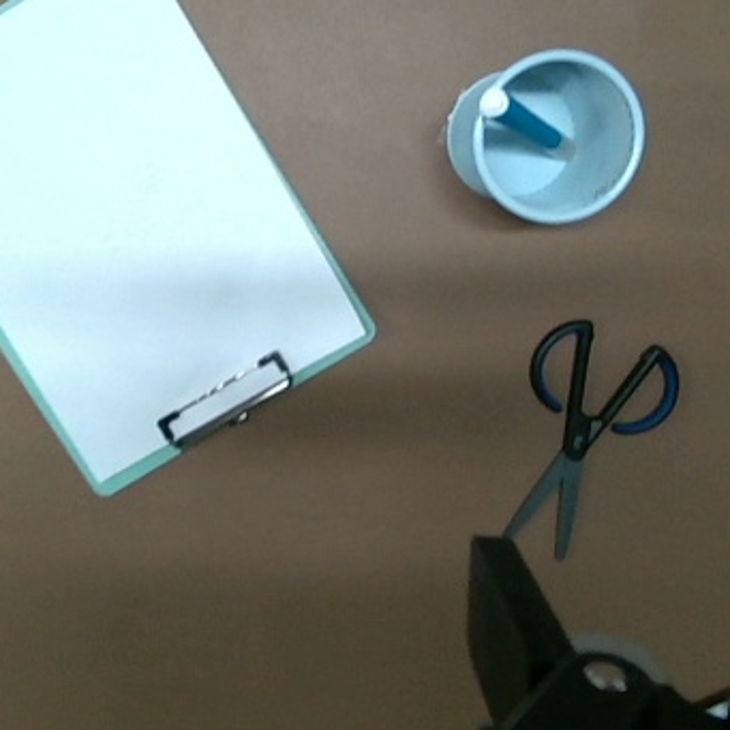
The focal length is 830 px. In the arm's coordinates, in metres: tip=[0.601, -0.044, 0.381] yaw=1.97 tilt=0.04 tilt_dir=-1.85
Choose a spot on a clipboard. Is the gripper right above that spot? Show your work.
Clipboard: pixel (71, 153)
Where the gripper would land: (286, 294)
Gap right in the image: about -0.138 m
Gap up in the image: about 0.093 m
Image right, in the arm's axes = (cos(yaw), sin(yaw)) = (cos(1.97), sin(1.97)) = (-0.389, 0.921)
Image up, in the arm's axes = (-sin(yaw), cos(yaw)) = (-0.921, -0.389)
Move = gap right * image right + gap up * image up = -0.138 * (-0.389, 0.921) + 0.093 * (-0.921, -0.389) = (-0.032, -0.163) m
Goal = tip + move = (0.601, -0.044) + (-0.032, -0.163) = (0.569, -0.207) m
Distance to move = sqrt((-0.032)^2 + (-0.163)^2) = 0.166 m
Lined up (within 0.02 m)? 0.166 >= 0.02, so no
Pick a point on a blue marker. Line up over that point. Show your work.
Blue marker: pixel (499, 105)
Where the gripper would land: (286, 294)
Gap right in the image: about 0.110 m
Gap up in the image: about 0.110 m
Image right, in the arm's axes = (cos(yaw), sin(yaw)) = (cos(1.97), sin(1.97)) = (-0.389, 0.921)
Image up, in the arm's axes = (-sin(yaw), cos(yaw)) = (-0.921, -0.389)
Move = gap right * image right + gap up * image up = 0.110 * (-0.389, 0.921) + 0.110 * (-0.921, -0.389) = (-0.144, 0.059) m
Goal = tip + move = (0.601, -0.044) + (-0.144, 0.059) = (0.457, 0.015) m
Distance to move = sqrt((-0.144)^2 + 0.059^2) = 0.156 m
Lined up to begin with (within 0.02 m)? 0.156 >= 0.02, so no
